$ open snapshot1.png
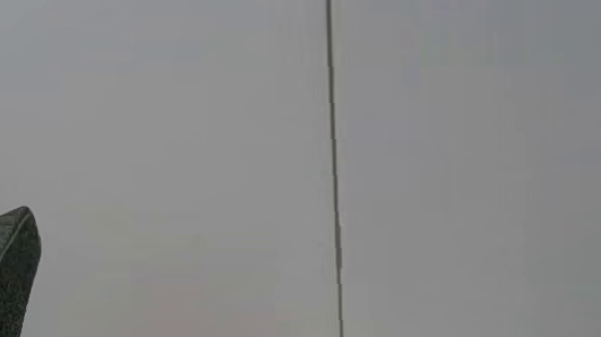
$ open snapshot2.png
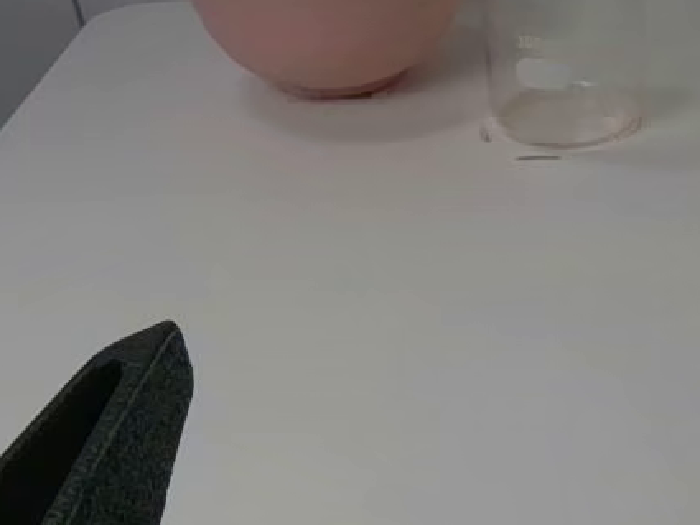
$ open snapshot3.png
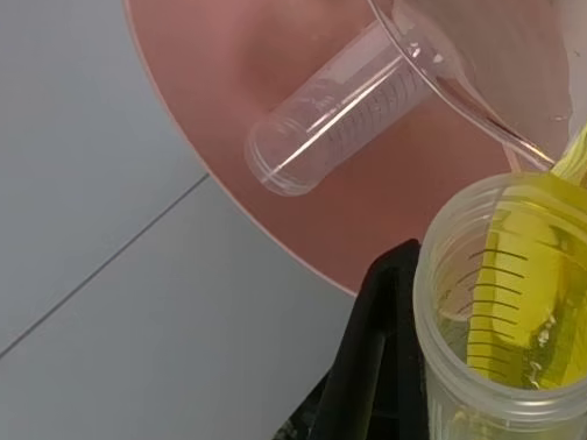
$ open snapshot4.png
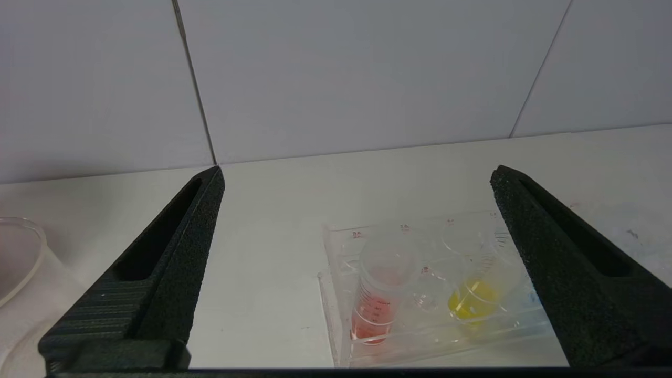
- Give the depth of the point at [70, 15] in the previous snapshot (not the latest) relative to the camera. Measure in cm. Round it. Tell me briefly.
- Somewhere near 33 cm.
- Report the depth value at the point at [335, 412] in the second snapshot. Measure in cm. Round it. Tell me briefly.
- Close to 36 cm.
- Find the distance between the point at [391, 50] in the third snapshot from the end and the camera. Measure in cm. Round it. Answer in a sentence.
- It's 54 cm away.
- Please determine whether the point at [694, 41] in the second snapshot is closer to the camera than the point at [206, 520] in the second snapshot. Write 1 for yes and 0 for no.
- 0
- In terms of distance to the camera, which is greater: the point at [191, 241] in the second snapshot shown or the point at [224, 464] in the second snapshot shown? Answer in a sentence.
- The point at [191, 241] in the second snapshot shown sits farther back.
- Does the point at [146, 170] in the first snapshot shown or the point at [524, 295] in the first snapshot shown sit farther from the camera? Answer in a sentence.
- The point at [524, 295] in the first snapshot shown is the farther one.
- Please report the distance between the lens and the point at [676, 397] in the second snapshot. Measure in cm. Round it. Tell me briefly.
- 34 cm.
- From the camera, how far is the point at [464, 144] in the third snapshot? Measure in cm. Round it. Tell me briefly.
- Close to 28 cm.
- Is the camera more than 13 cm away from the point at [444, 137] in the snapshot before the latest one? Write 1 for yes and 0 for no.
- 1
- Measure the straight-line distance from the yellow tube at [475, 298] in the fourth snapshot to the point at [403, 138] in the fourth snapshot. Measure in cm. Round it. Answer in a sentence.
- My estimate is 22 cm.
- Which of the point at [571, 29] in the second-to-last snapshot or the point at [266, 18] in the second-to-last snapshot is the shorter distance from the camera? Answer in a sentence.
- The nearer one is the point at [571, 29] in the second-to-last snapshot.
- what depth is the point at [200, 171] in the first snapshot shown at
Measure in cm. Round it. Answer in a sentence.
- I'd estimate 66 cm.
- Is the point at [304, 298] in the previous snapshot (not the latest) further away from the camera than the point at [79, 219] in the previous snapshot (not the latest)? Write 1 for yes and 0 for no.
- 1
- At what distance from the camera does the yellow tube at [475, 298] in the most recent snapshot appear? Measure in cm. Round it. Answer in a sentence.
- The camera is 29 cm from the yellow tube at [475, 298] in the most recent snapshot.
